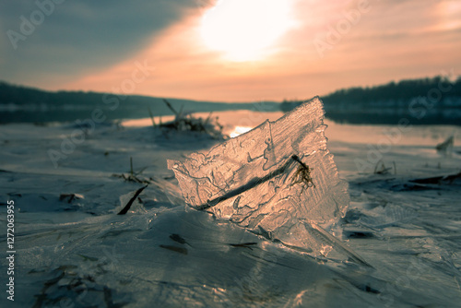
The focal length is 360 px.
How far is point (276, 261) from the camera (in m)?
0.414
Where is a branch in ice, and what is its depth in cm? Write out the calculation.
Position in the image: (263, 180)
Endpoints: (196, 207), (308, 167)
Apparent span = sqrt((308 - 196)^2 + (207 - 167)^2) = 119 px
Real span ≈ 15.2 cm
Depth = focal length * real span / apparent span = 360 * 15.2 / 119 = 46.0 cm
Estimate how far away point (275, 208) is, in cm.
47.8
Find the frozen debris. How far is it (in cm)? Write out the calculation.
Position in the image: (273, 183)
Endpoints: (168, 160), (348, 197)
Apparent span = sqrt((348 - 168)^2 + (197 - 160)^2) = 184 px
Real span ≈ 24.6 cm
Depth = focal length * real span / apparent span = 360 * 24.6 / 184 = 48.1 cm
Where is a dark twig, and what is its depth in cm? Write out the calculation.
Position in the image: (131, 201)
Endpoints: (120, 214), (147, 184)
Apparent span = sqrt((147 - 120)^2 + (214 - 184)^2) = 40 px
Real span ≈ 6.4 cm
Depth = focal length * real span / apparent span = 360 * 6.4 / 40 = 57.6 cm
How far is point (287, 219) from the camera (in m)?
0.474
